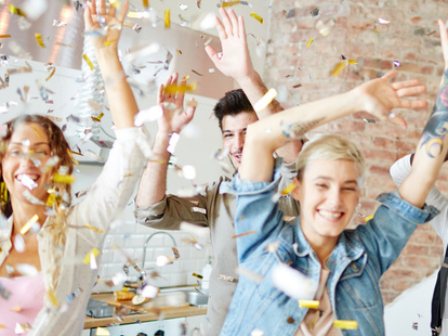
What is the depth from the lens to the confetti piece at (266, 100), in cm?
189.3
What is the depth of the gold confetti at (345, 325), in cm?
144.3
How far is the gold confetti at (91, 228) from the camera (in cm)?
178.2
